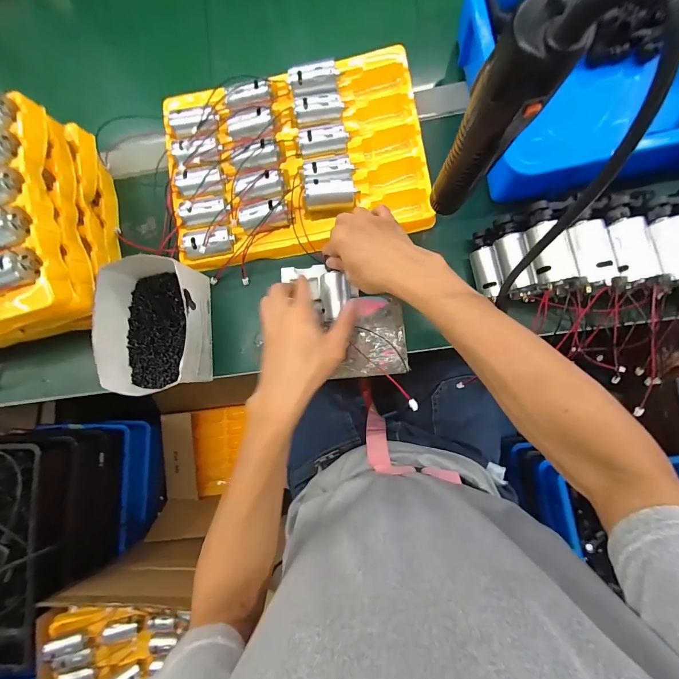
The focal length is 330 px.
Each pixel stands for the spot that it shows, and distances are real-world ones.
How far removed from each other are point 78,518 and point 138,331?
24.14 inches

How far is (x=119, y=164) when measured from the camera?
484 millimetres

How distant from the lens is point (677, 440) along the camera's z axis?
0.770 metres

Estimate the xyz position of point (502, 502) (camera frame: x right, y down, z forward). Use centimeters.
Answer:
(17.9, 17.9, 36.6)

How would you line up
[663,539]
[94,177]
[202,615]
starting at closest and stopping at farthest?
1. [663,539]
2. [202,615]
3. [94,177]

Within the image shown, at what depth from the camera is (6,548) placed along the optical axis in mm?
643

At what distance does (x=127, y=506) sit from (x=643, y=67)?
4.258 ft

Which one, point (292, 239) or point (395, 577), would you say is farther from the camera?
point (292, 239)

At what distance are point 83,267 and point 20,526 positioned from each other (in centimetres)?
62.8

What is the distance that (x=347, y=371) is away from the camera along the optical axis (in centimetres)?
40.5

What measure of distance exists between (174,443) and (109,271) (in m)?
0.735

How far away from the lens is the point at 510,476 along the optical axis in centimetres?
50.8

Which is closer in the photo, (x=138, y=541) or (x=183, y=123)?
(x=183, y=123)

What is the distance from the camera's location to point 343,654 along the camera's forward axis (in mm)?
195

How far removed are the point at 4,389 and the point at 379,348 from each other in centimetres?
53.3

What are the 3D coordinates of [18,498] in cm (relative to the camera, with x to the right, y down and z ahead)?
(-63.6, 31.6, 66.0)

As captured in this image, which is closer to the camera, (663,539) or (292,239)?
(663,539)

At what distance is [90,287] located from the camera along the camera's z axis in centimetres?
38.0

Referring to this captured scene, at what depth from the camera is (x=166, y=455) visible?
0.973 m

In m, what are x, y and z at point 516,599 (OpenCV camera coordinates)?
(0.110, 0.162, 0.208)

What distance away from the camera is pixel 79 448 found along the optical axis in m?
0.747

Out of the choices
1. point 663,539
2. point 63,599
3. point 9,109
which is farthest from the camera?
point 63,599

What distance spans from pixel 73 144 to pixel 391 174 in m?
0.401
